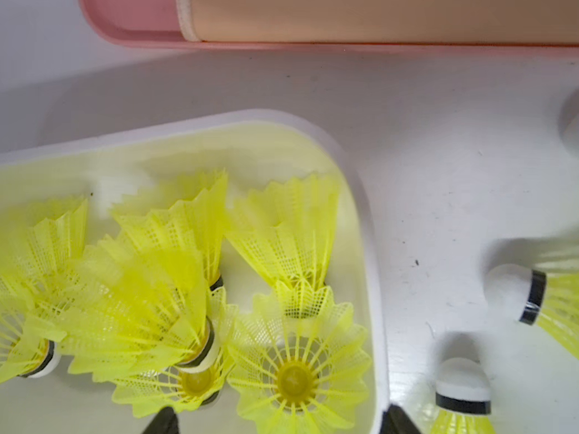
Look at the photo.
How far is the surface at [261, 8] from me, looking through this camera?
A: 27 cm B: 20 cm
B
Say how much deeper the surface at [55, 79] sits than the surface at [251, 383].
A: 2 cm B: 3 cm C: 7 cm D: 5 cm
C
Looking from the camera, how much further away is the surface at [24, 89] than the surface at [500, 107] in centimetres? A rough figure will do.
4 cm
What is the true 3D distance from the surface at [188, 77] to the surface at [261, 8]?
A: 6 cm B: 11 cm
A
